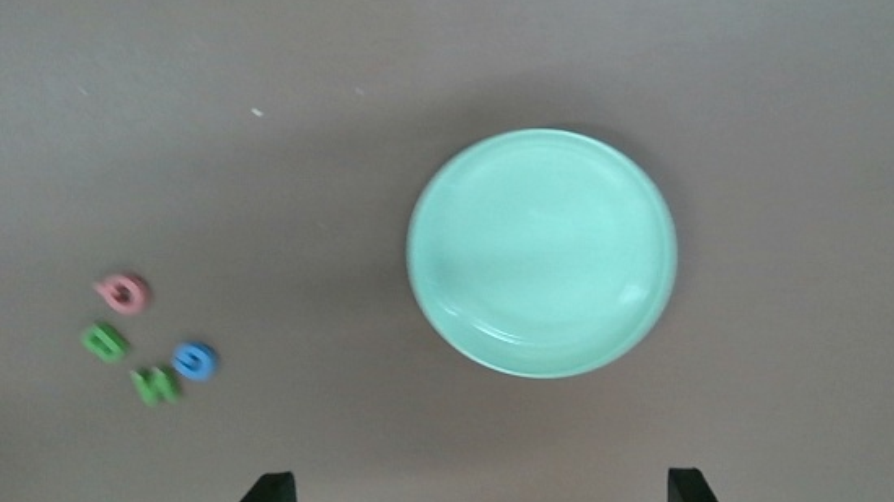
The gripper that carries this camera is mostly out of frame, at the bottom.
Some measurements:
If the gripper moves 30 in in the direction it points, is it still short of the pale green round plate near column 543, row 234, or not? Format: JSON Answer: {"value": false}
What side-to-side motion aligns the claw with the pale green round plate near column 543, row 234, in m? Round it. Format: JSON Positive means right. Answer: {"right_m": 0.03}
